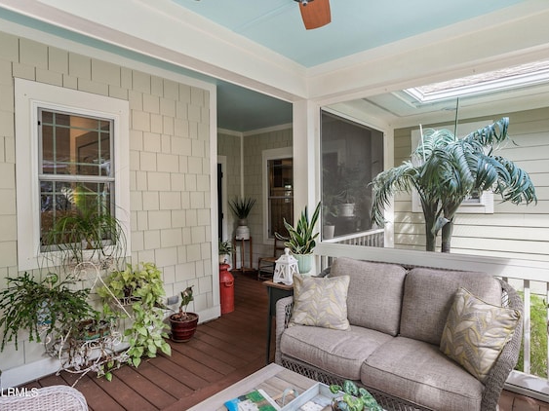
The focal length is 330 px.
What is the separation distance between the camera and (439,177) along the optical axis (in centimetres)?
294

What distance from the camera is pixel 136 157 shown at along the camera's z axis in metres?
3.45

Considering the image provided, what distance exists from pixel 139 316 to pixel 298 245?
1.61 metres

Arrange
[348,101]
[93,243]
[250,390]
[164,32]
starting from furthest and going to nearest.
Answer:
[348,101] → [93,243] → [164,32] → [250,390]

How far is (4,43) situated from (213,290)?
125 inches

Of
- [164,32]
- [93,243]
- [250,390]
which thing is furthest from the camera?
[93,243]

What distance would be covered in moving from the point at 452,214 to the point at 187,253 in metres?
2.92

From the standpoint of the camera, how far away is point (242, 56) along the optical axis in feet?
9.80

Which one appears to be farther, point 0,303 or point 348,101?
point 348,101

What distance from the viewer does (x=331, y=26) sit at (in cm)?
273

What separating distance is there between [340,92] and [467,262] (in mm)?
2034

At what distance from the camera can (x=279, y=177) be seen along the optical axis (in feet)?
21.5

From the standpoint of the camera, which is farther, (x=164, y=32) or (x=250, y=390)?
(x=164, y=32)

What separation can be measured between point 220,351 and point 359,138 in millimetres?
2795

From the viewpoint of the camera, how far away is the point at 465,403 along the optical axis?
1.69m

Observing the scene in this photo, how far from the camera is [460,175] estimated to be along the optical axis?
2826mm

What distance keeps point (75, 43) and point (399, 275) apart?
11.4 feet

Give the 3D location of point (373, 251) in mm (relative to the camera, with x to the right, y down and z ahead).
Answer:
(981, 457, 3237)

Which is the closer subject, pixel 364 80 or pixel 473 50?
pixel 473 50

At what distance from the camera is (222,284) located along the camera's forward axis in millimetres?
4454

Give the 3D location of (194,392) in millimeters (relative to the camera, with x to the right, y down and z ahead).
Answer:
(-628, 1466, 2579)

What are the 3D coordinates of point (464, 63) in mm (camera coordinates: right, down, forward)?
(1569, -1171, 2707)

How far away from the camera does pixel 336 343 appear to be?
2.28 meters
